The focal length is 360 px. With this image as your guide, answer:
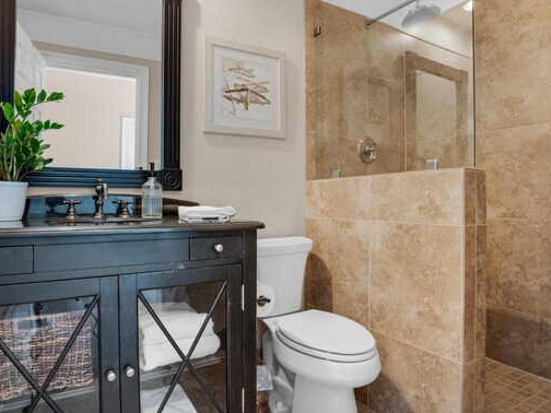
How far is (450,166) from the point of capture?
1.51 metres

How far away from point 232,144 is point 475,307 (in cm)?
133

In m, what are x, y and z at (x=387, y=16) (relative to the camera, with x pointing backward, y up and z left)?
(-1.93, 1.01, -0.59)

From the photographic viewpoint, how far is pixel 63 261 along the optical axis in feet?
3.07

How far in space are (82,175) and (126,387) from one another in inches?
35.5

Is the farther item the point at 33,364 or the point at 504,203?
the point at 504,203

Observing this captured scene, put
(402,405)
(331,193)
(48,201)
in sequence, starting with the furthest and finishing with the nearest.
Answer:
(331,193)
(402,405)
(48,201)

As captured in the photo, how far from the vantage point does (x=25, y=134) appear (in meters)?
1.18

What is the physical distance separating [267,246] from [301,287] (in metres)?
0.31

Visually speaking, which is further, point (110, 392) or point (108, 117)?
point (108, 117)

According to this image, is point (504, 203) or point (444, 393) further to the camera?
point (504, 203)

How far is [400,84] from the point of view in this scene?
1.86 metres

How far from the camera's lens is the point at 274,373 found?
1.75 m

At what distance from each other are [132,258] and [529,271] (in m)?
2.23

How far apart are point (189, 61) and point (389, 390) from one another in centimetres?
185

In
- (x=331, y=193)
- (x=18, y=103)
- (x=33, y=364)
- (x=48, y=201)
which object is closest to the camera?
(x=33, y=364)

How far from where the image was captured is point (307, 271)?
216cm

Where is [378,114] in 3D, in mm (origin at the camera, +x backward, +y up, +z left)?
(-1941, 494, -546)

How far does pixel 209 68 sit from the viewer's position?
1.80m

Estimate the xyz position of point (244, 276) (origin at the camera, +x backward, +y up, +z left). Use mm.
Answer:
(-1244, -247, 112)

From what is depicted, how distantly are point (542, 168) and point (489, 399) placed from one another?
4.22ft

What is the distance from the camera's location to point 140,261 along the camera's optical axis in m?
1.04

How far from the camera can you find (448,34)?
5.51 ft
